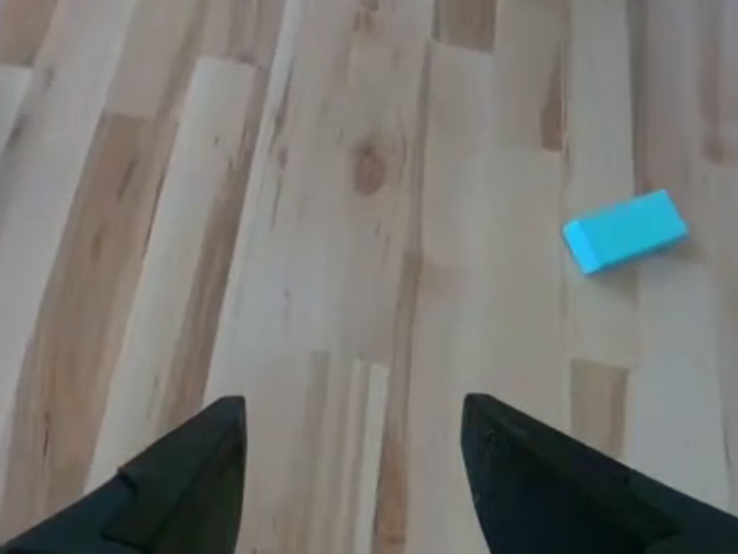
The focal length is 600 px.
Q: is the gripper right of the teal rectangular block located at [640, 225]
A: No.
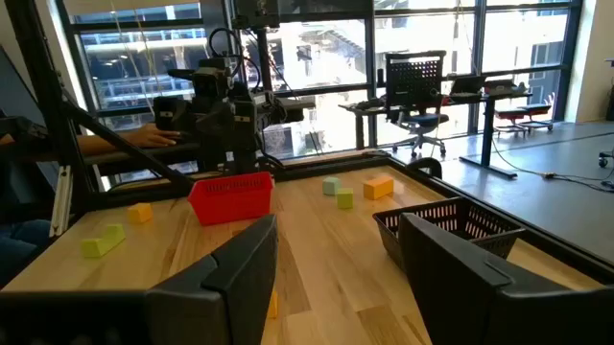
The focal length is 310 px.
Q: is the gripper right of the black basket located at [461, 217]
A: No.
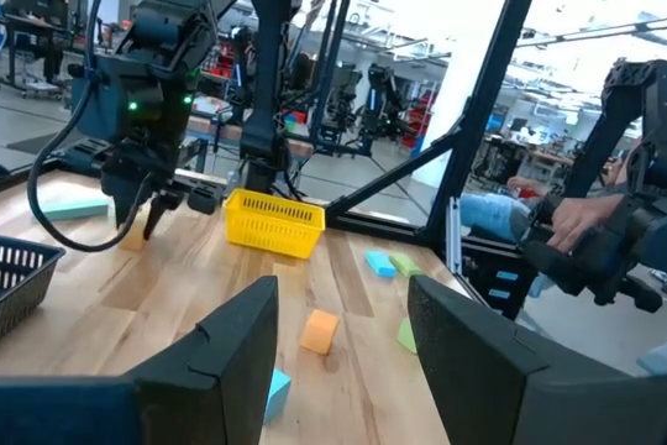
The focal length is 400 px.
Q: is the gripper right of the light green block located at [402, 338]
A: No.
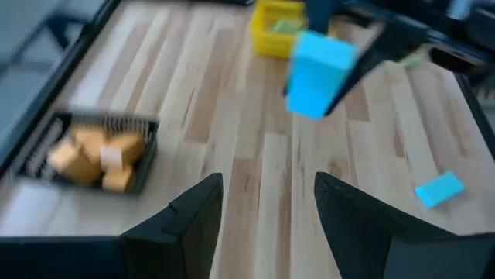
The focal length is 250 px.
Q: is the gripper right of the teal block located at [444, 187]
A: No.
